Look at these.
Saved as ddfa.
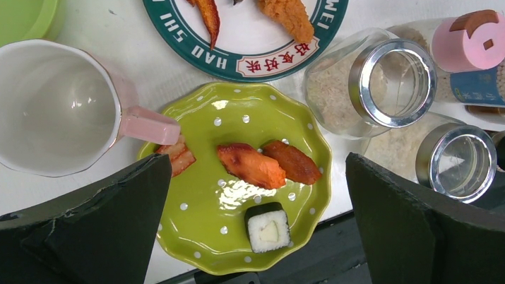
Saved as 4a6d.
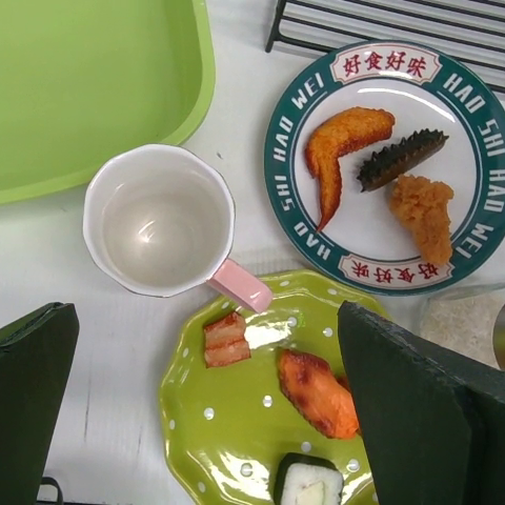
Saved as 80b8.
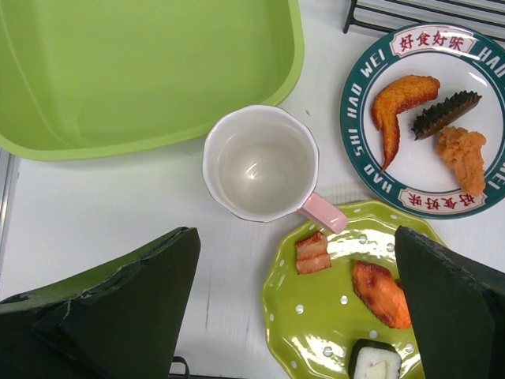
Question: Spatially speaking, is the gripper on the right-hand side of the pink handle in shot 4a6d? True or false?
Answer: false

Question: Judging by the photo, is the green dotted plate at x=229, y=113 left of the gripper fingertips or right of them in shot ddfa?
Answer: left

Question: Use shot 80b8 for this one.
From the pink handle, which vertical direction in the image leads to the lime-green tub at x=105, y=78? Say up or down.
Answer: up

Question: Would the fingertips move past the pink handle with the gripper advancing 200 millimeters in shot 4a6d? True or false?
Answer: true

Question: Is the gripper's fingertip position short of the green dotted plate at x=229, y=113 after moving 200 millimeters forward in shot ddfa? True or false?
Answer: false

